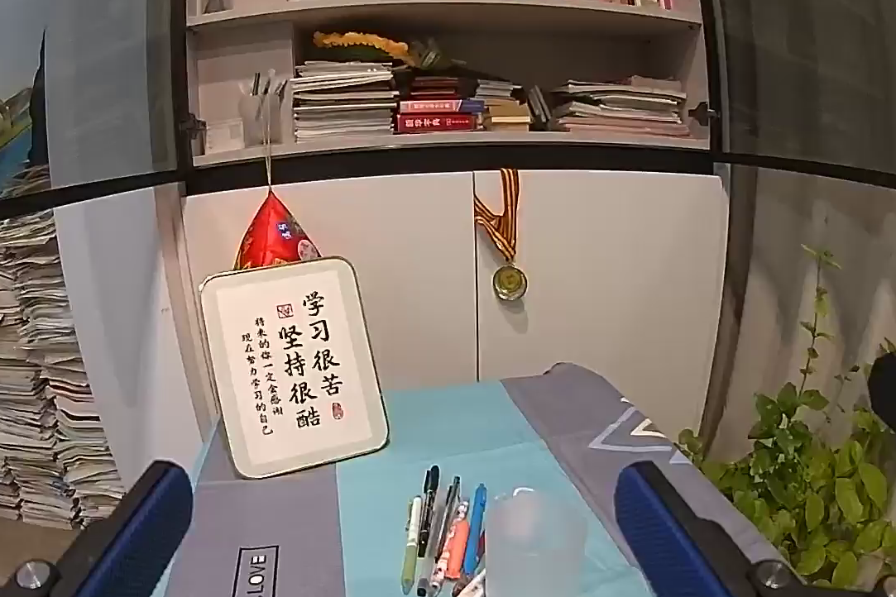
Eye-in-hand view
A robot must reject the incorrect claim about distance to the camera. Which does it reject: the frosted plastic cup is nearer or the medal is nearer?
the medal is nearer
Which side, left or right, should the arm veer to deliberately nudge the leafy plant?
right
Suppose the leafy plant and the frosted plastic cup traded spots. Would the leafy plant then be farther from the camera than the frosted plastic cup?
no
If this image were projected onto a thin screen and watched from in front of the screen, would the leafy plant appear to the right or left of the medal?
right
